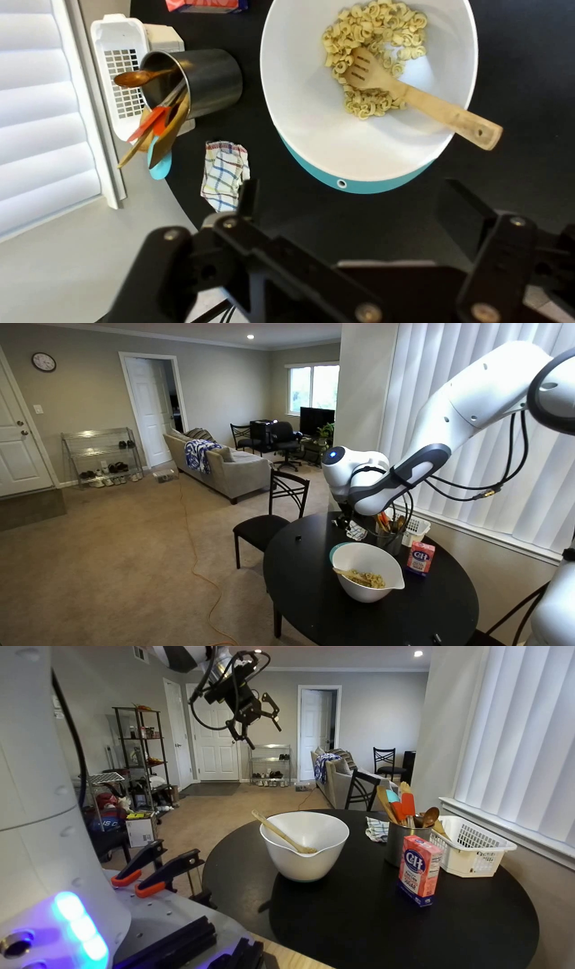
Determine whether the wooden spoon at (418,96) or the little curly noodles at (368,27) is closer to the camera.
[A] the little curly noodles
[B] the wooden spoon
B
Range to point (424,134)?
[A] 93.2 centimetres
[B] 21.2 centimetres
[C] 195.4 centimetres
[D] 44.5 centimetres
D
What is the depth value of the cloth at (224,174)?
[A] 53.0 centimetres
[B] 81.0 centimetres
B
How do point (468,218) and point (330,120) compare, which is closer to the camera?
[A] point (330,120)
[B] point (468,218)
B
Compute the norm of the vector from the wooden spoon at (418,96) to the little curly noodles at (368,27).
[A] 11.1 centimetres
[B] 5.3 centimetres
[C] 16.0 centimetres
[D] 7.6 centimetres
C
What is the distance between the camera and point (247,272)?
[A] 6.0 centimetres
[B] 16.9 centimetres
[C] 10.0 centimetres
C
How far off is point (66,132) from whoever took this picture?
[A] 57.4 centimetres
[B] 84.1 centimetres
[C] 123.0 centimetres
B
